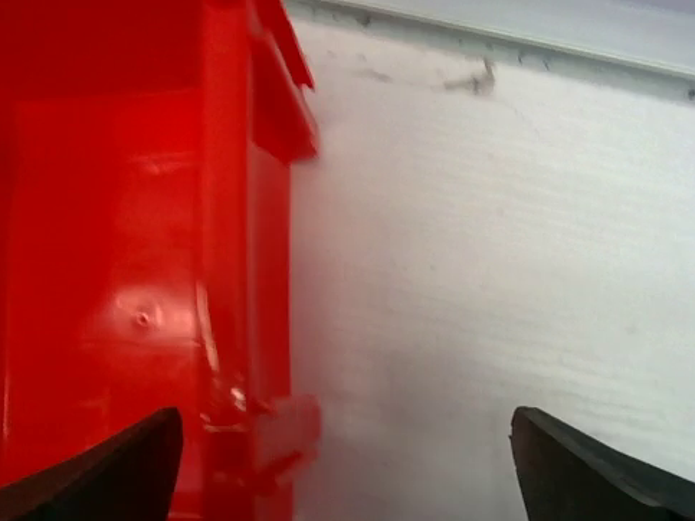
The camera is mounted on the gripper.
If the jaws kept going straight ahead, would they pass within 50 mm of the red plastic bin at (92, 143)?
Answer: no
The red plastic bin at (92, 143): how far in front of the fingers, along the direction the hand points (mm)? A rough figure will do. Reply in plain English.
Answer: Something like 90 mm.
